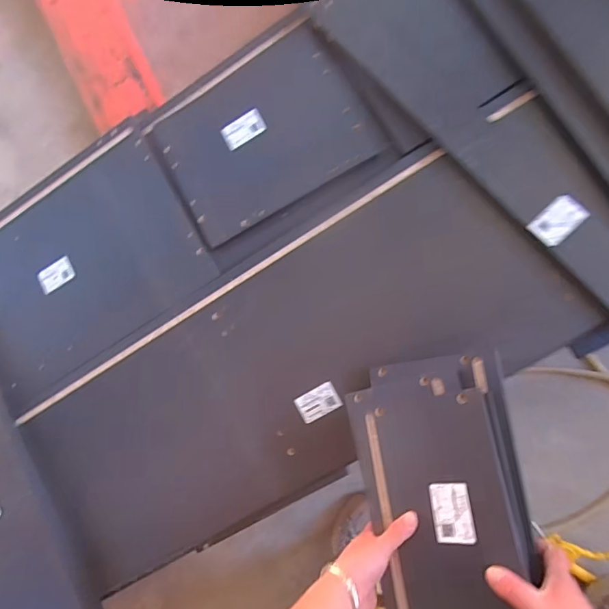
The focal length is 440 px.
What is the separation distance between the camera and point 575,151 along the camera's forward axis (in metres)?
0.59

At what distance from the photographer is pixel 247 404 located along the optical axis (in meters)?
0.69

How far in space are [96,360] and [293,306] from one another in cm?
34.8

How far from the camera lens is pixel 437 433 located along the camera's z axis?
0.52 meters

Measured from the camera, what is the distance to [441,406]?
1.727 ft

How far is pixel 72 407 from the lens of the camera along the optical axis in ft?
2.42

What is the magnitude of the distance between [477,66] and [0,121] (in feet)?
3.44

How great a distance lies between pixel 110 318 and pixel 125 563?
1.302 ft

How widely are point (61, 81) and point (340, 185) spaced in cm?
73.2

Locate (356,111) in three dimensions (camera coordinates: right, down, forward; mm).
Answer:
(78, -292, 666)

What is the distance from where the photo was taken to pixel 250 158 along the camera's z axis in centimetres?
69.6

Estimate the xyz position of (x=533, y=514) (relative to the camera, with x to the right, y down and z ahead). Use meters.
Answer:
(0.427, 0.391, 0.823)

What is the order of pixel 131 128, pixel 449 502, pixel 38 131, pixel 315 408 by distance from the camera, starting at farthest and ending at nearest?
pixel 38 131 → pixel 131 128 → pixel 315 408 → pixel 449 502

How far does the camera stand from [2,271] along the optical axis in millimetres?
764

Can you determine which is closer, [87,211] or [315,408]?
[315,408]

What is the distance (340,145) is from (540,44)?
0.944 ft

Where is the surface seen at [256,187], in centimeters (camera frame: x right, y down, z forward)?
(-7.5, -18.4, 69.3)

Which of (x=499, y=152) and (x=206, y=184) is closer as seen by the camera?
(x=499, y=152)

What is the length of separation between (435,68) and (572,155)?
0.22 m

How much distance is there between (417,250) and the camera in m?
0.66

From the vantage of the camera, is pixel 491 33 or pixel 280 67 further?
pixel 280 67

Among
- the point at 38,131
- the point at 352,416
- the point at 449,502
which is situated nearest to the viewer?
the point at 449,502

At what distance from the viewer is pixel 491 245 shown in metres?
0.62
